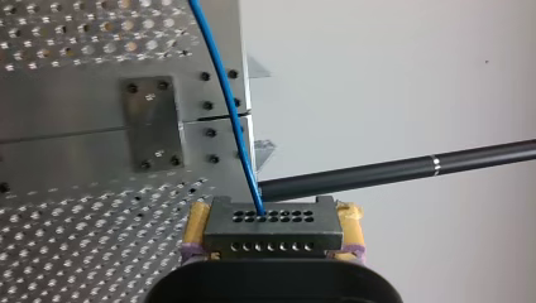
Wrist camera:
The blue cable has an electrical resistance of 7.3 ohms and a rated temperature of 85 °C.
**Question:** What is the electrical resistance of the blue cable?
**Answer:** 7.3 ohms

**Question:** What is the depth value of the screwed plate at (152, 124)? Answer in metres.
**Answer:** 0.398 m.

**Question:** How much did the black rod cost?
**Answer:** The photo doesn't show what the rod cost, so I can't tell.

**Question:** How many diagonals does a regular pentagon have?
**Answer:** A regular pentagon has five diagonals.

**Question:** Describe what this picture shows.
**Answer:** A dark gripper with yellowish pads is seen near a blue cable and a black rod, with perforated metal sheeting on the left and a plain pale surface on the right.

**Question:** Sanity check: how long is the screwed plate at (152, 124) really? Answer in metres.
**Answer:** 0.097 m.

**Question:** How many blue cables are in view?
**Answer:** One

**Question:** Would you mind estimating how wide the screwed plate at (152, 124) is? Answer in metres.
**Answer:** 0.053 m.

